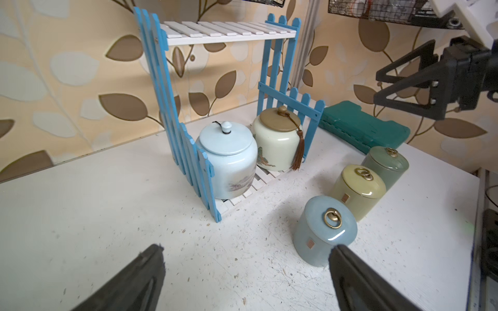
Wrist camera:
Prompt: Is the blue-grey canister at (327, 228) the wrong answer to 'which is more to the right in this image, the blue-grey canister at (327, 228) or the white knob at (225, 125)?'
Response: No

Prompt: Someone meant to say 'the left one' of the blue-grey canister at (327, 228) and the white knob at (225, 125), as the camera sees them, but said 'the right one' by mistake. Which did they intend, the white knob at (225, 125) or the blue-grey canister at (327, 228)?
Response: The white knob

Prompt: To nudge the brown tassel at (299, 152) with the gripper, which way should the gripper head, left or right, from the camera's view?
Response: Right

Prompt: Suppose both were swapped for identical balls at the same spots. Which ball would appear tinier, the blue-grey canister at (327, 228) or the brown tassel at (299, 152)?
Response: The brown tassel

Prompt: In a coordinate system for this image where y increases upward, would the white knob at (225, 125) get a lower y value than the yellow-green canister at (358, 189)?
Response: No

Prompt: In this frame rotated by 180 degrees, is the yellow-green canister at (358, 189) to the left or right of the brown tasselled lid at (277, 122)?
Response: Left

